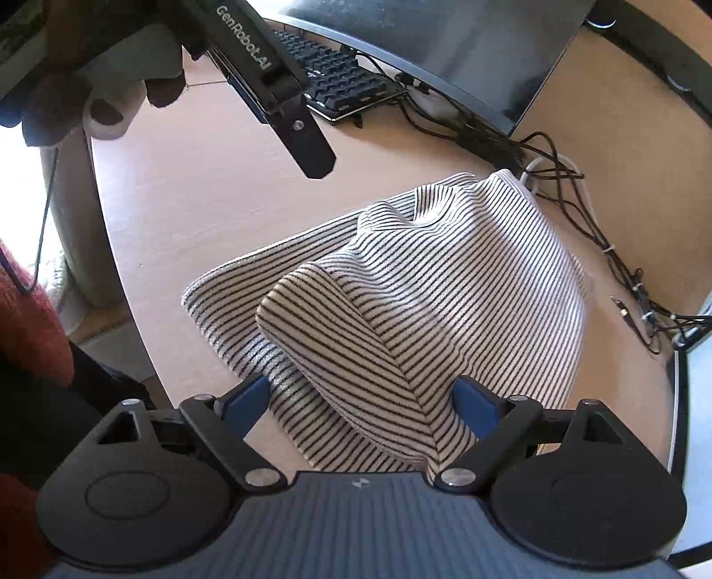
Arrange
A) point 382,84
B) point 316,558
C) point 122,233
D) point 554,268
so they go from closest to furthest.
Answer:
point 316,558 → point 122,233 → point 554,268 → point 382,84

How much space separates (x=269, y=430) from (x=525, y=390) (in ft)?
0.474

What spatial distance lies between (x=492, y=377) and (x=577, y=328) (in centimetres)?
9.7

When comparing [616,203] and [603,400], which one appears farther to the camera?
[616,203]

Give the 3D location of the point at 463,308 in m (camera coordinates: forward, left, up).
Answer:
(0.195, -0.062, 0.001)

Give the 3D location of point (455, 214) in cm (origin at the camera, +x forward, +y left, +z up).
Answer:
(24.1, -7.2, 7.4)

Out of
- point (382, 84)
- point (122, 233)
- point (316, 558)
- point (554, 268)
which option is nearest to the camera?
point (316, 558)

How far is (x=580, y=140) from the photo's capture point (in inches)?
14.48

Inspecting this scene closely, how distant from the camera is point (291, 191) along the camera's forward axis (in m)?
0.262

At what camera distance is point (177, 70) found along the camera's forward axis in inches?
4.99

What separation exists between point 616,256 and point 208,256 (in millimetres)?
526

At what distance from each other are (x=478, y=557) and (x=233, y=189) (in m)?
0.277

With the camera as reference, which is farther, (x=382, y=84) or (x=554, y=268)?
(x=382, y=84)

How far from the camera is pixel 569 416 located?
0.078m

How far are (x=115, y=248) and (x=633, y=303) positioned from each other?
0.605 metres

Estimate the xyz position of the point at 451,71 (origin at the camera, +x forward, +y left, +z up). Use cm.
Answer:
(28.0, -9.7, 25.9)

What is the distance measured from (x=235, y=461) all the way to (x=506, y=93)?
36.0cm

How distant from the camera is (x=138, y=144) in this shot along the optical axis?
24.9 cm

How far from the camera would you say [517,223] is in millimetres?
260

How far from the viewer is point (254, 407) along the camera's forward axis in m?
0.116

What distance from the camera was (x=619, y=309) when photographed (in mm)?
341

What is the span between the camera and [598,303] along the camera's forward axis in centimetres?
32.7

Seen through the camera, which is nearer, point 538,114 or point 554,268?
point 554,268
